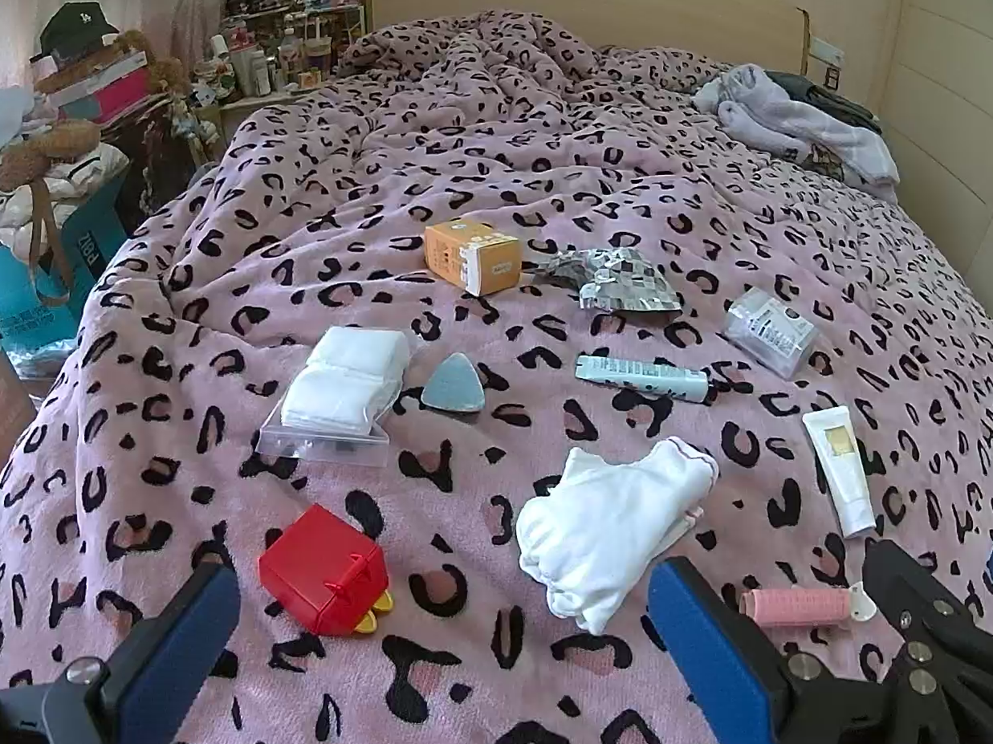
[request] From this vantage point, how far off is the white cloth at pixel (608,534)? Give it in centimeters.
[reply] It's roughly 24.5 cm from the lens.
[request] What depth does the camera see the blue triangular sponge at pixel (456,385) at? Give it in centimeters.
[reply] About 33.7 cm from the camera.
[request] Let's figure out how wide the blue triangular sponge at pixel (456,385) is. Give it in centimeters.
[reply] I'd put it at 3.9 cm.
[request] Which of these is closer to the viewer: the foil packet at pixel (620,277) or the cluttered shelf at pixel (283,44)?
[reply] The foil packet is nearer.
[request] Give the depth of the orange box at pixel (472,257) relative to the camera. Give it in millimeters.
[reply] I'd say 392 mm.
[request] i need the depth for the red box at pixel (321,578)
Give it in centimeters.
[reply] Around 23.9 cm.
